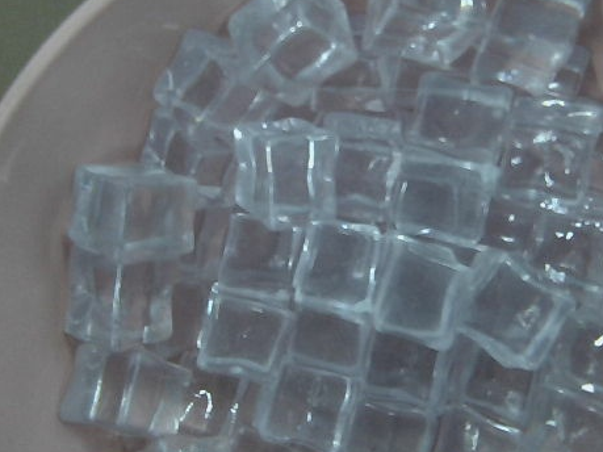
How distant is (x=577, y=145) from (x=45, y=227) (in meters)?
0.13

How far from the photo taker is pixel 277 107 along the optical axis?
15.2 centimetres

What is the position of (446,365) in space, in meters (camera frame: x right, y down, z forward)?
(0.038, 0.037, 0.160)

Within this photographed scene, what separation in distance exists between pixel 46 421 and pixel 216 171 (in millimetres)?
74

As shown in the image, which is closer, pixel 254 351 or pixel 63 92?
pixel 63 92

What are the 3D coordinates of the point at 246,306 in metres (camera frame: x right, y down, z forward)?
(-0.014, 0.021, 0.163)

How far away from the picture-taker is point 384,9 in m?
0.14

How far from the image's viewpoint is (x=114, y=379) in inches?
6.29

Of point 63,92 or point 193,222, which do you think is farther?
point 193,222

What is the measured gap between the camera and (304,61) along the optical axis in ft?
0.47

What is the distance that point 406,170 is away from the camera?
0.15 meters

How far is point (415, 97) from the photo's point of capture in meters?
0.15

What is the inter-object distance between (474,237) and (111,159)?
0.09m

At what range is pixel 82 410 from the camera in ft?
0.52

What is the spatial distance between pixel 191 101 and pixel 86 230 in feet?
0.13

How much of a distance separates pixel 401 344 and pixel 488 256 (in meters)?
0.03

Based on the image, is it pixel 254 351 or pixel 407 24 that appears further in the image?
pixel 254 351

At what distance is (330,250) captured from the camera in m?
0.16

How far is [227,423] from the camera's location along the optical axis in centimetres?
16.8

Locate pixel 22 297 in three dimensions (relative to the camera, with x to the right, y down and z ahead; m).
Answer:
(-0.064, 0.016, 0.146)
